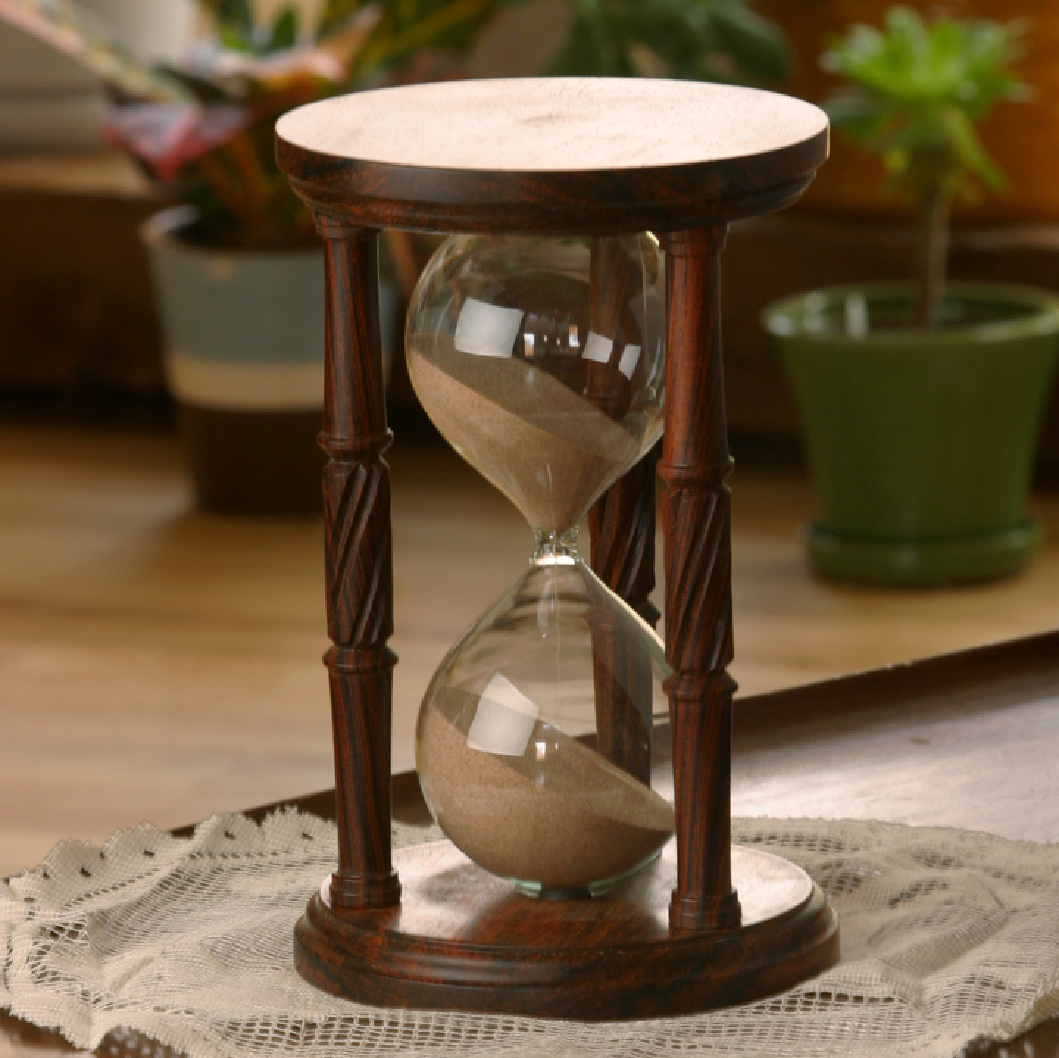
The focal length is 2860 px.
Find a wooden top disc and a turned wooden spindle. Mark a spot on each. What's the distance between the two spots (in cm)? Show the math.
Wooden top disc: at (550, 153), depth: about 79.9 cm
Turned wooden spindle: at (700, 584), depth: about 83.1 cm
Offset across the image: about 12.9 cm
Depth offset = 83.1 - 79.9 = 3.2 cm
Straight-line distance = sqrt(offset across the image^2 + depth offset^2) = sqrt(12.9^2 + 3.2^2) = 13.3 cm
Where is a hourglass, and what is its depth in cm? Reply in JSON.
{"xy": [571, 637], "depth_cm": 88.0}
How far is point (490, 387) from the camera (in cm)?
84.6
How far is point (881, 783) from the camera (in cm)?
103.1
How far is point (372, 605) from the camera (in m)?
0.857
